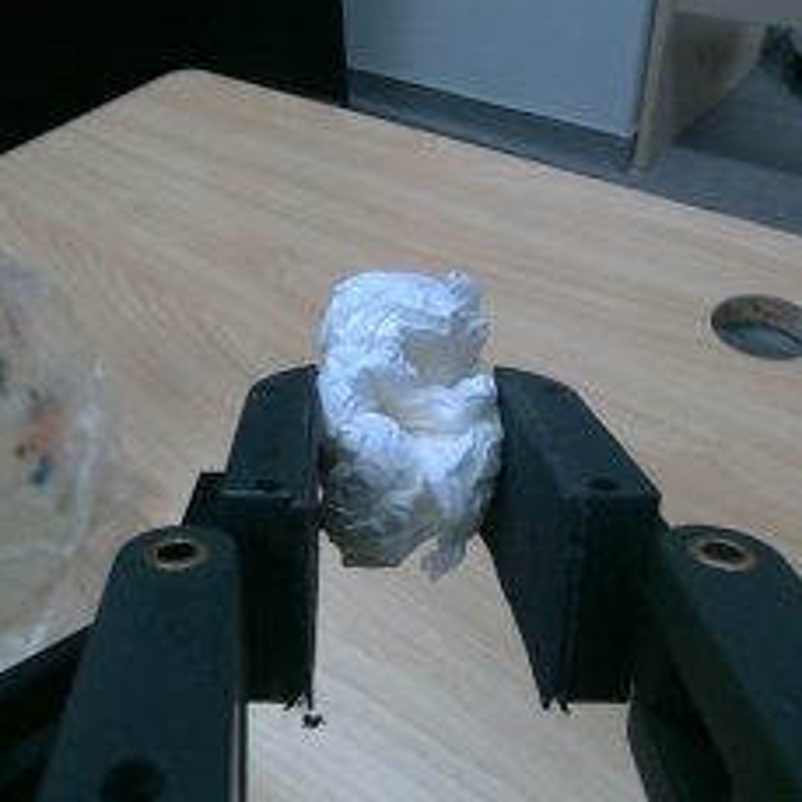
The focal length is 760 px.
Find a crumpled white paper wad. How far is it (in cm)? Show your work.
Location: (408, 422)
Edge pixels: (403, 273), (416, 549)
Apparent size = sqrt((416 - 403)^2 + (549 - 273)^2) = 276 px
Physical size: about 3.8 cm
Depth = focal length * physical size / apparent size = 760 * 3.8 / 276 = 10.5 cm
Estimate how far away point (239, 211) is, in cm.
50.7
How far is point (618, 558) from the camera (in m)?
0.074
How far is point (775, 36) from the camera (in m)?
1.920
